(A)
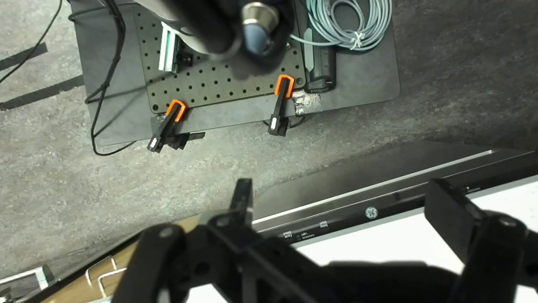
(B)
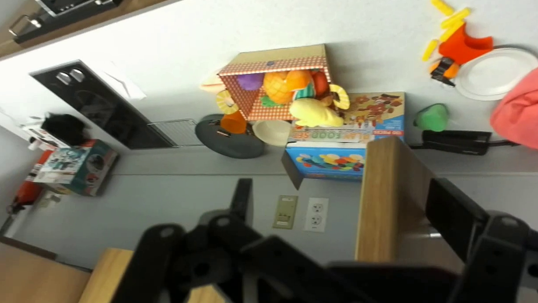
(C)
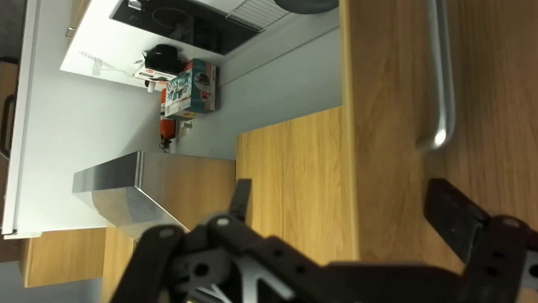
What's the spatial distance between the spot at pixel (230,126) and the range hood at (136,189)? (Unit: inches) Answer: Roughly 35.3 inches.
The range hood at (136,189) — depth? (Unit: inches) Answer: Its depth is about 27.4 inches.
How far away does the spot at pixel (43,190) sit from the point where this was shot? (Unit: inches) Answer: Its depth is about 65.2 inches.
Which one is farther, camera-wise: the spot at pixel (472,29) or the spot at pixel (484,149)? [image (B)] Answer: That's the spot at pixel (484,149).
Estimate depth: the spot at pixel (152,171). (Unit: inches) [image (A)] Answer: The spot at pixel (152,171) sits about 60.5 inches away.
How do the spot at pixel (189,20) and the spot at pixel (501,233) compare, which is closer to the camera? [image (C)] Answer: It's the spot at pixel (501,233).
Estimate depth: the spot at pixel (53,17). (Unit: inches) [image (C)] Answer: The spot at pixel (53,17) sits about 69.4 inches away.
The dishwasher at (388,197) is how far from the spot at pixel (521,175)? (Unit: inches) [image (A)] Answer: Approximately 7.9 inches.
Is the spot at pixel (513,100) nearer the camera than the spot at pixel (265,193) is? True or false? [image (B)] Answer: True
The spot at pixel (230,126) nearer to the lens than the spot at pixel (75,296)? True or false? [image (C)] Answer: True
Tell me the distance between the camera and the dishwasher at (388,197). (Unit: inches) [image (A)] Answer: Roughly 21.7 inches.
